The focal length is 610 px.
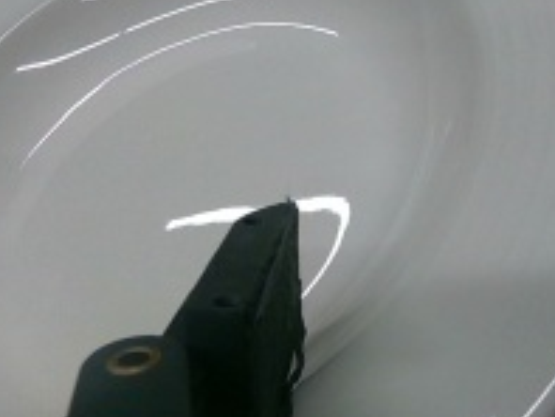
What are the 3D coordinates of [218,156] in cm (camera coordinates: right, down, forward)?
(-1.4, -1.3, 15.7)

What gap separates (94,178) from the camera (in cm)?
17.3

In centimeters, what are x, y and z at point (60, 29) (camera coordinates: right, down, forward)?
(-6.3, -5.3, 19.4)

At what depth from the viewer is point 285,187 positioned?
137 millimetres

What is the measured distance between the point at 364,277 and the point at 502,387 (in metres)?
0.036

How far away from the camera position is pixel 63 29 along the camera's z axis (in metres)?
0.194

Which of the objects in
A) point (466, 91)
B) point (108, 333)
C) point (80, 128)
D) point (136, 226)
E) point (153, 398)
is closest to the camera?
point (153, 398)

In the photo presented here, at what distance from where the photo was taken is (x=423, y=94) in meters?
0.120

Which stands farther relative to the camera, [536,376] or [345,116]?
[345,116]

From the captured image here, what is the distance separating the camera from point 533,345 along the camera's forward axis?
0.067m

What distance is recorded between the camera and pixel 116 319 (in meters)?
0.134

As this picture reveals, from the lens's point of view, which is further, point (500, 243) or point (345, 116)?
point (345, 116)

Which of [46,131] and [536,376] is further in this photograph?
[46,131]

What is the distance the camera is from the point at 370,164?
0.414 ft

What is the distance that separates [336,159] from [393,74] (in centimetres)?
2.3

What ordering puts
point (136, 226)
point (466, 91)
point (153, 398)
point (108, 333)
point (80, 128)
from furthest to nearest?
1. point (80, 128)
2. point (136, 226)
3. point (108, 333)
4. point (466, 91)
5. point (153, 398)

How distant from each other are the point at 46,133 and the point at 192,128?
4.7cm

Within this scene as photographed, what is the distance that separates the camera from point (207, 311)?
0.229ft

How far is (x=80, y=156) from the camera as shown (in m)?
0.180

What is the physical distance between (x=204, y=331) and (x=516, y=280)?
38 millimetres

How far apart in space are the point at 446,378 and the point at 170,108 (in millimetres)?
125

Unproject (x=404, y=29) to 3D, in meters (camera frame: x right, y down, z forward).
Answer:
(0.029, -0.040, 0.135)
